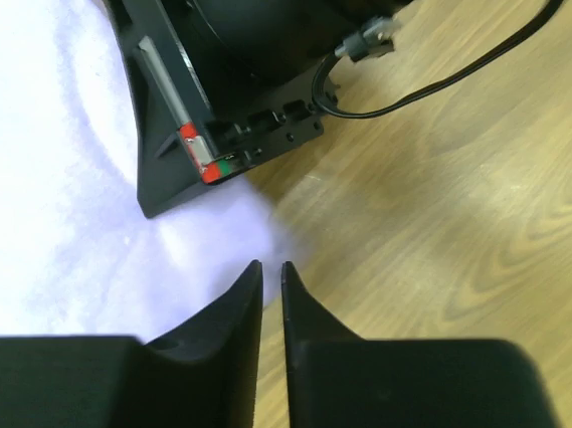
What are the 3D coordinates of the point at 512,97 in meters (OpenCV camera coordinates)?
(0.120, -0.062, 0.208)

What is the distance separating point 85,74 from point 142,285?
115 mm

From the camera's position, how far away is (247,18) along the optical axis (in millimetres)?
116

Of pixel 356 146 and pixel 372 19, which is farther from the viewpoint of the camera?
pixel 356 146

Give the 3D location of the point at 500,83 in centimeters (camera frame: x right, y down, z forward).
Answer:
(11.4, -6.9, 20.9)

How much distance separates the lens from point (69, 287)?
0.704ft

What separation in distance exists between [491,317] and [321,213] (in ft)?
0.349

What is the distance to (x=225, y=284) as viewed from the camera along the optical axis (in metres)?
0.208

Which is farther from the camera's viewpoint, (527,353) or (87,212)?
(87,212)

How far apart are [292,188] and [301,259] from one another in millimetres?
38

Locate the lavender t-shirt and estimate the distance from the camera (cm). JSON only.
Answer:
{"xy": [44, 177], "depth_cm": 21.6}

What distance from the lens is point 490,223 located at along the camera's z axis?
207 mm

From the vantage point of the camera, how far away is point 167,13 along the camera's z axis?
0.386 ft

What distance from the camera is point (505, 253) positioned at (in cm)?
20.7

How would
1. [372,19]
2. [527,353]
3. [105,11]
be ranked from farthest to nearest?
[105,11]
[372,19]
[527,353]

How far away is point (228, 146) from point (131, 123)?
9.1 centimetres

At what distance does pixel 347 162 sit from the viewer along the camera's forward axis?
0.691 ft

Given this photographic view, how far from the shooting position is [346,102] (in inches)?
8.33
